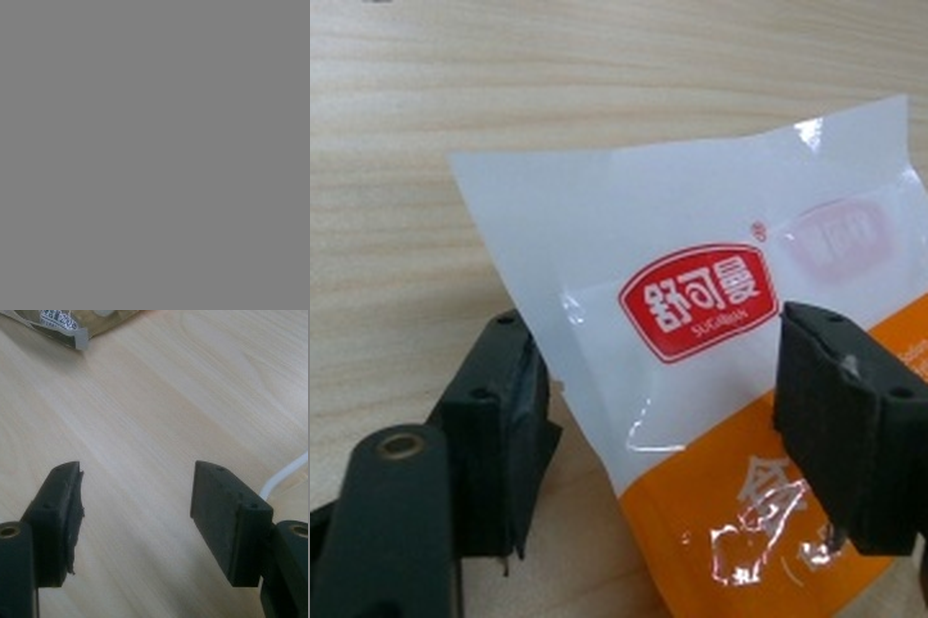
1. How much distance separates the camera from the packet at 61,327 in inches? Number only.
7.8
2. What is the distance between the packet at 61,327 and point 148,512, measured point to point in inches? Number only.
5.9
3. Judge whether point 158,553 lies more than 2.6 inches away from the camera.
yes
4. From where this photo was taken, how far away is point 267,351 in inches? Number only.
9.4
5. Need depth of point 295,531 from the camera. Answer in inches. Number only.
2.9
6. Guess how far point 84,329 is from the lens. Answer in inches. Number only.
7.9
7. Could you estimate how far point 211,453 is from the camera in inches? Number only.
7.4
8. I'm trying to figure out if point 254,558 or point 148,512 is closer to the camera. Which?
point 254,558
